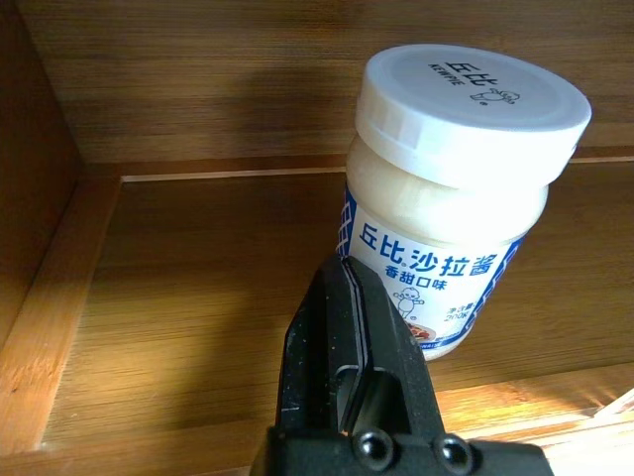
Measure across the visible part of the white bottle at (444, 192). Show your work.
Actual size ~ 5.1 cm
Opposite edges: (353, 144), (524, 234)
Apparent size = sqrt((524 - 353)**2 + (234 - 144)**2) = 193 px
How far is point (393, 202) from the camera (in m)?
0.093
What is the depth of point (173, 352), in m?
0.134
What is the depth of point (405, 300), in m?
0.110
